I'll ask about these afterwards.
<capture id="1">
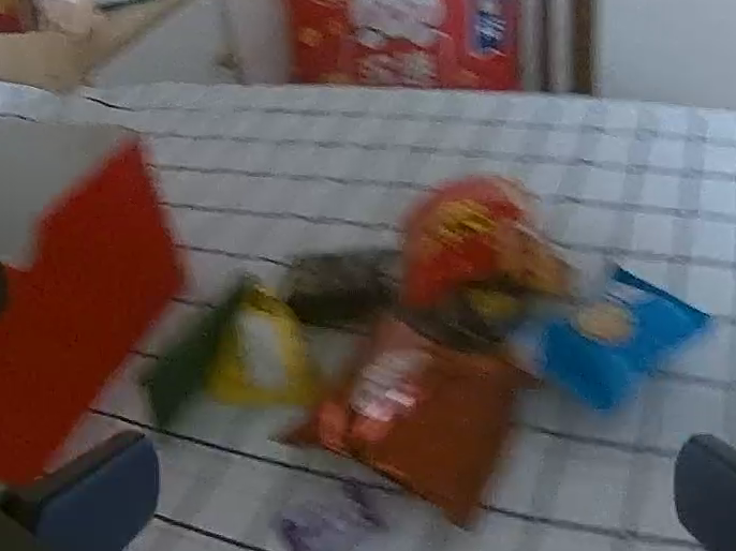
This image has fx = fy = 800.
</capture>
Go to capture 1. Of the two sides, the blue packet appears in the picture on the right.
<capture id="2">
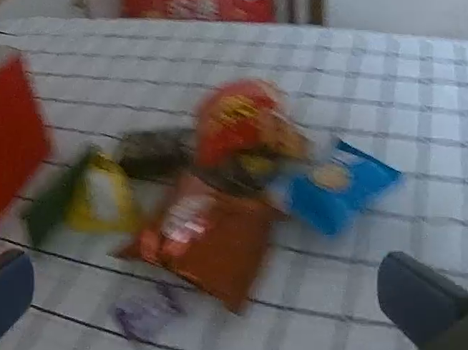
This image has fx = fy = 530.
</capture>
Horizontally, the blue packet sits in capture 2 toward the right.
